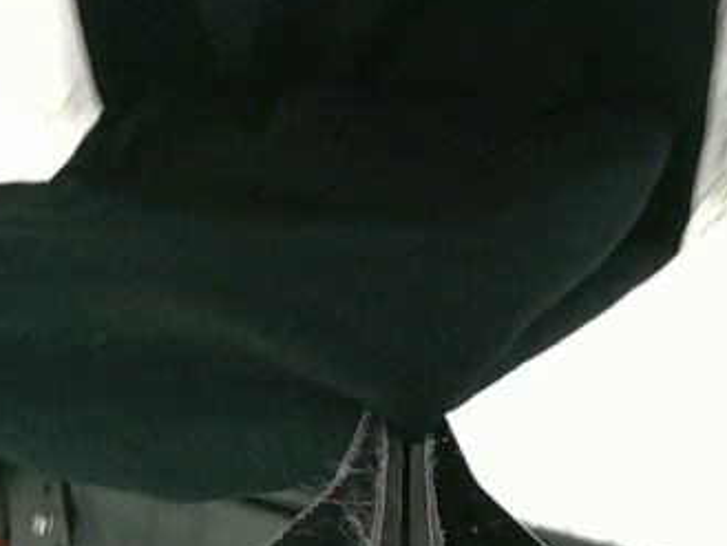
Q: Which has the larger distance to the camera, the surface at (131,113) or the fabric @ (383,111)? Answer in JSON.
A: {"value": "surface at (131,113)"}
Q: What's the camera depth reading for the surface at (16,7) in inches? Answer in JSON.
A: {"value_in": 15.8}
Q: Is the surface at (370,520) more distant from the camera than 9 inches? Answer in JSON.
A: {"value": false}
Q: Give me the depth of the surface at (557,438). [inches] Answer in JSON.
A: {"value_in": 13.3}
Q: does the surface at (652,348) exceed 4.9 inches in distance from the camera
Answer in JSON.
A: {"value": true}
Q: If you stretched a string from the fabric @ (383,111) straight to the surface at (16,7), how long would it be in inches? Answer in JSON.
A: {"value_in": 7.7}
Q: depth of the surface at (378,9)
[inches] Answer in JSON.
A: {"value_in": 12.2}
